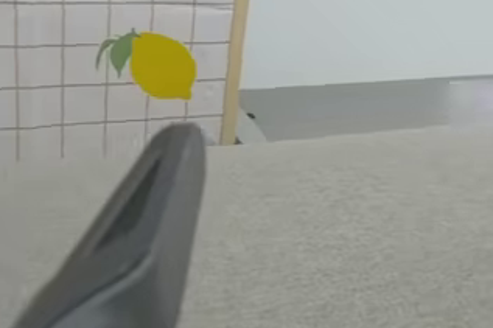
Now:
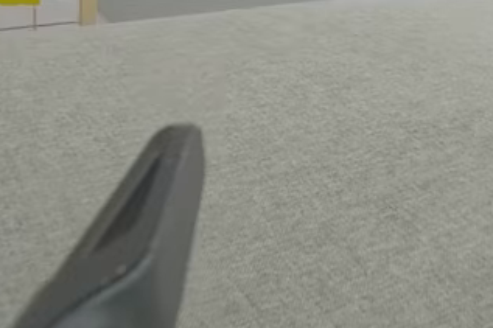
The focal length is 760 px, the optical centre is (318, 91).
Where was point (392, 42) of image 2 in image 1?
[477, 177]
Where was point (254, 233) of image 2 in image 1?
out of view
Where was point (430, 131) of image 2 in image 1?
out of view
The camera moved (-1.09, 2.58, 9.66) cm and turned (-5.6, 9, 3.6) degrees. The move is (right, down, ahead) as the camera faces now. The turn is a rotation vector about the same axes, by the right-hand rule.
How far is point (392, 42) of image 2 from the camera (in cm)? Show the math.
Same point in image 1: (477, 177)
Lens distortion: small
Corrected for the turn = (477, 177) rotated by (5.6, -9, -3.6) degrees = (357, 95)
Parallax in y = 95 - 42 = 53 px
Pixels from centre = 95 - 91 = 4 px
Depth = (focal length × move down - pixels from centre × move ahead) / parallax = (760 × 2.58 - 4 × 9.66) / 53 = (1960.8 - 38.64) / 53 = 1922.16 / 53 = 36.3 cm
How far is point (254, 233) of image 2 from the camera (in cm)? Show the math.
Same point in image 1: out of view, so can't triangulate
Estimated depth ≈ 21.2 cm
